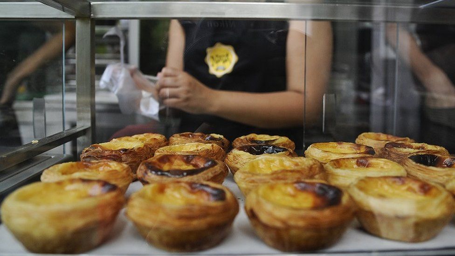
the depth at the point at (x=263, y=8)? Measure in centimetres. 124.9 cm
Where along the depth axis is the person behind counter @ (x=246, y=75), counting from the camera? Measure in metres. 1.514 m
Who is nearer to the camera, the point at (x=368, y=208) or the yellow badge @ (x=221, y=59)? the point at (x=368, y=208)
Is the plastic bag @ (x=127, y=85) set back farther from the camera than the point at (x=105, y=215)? yes
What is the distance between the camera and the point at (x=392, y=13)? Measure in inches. 51.5 in
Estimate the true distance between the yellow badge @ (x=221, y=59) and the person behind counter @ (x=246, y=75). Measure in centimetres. 7.2 cm
